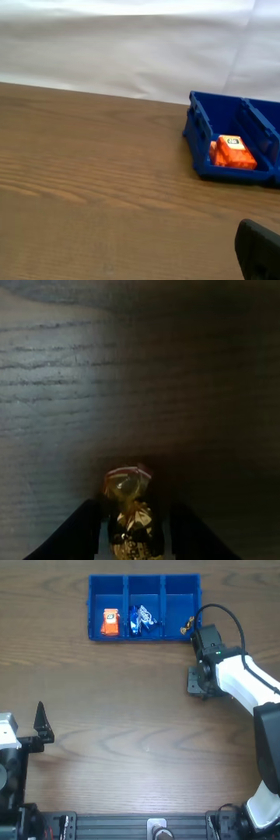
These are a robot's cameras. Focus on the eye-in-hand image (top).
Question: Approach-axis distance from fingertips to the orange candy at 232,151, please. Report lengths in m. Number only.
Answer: 0.262

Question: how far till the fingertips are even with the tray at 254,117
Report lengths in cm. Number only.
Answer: 31.7

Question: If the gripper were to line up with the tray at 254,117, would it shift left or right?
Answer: right

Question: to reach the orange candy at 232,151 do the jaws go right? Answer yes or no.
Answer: yes

